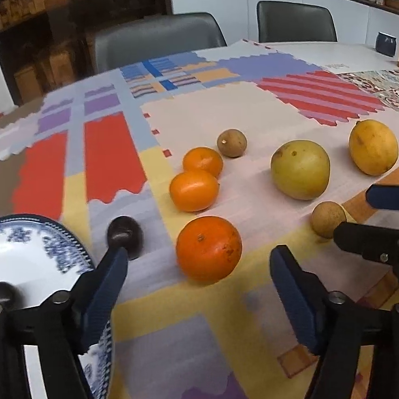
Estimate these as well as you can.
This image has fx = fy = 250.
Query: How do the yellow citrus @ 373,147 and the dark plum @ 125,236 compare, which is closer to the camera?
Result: dark plum
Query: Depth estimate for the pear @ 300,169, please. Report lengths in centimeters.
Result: 17
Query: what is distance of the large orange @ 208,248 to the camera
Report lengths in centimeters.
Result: 14
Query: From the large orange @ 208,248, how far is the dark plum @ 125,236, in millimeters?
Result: 60
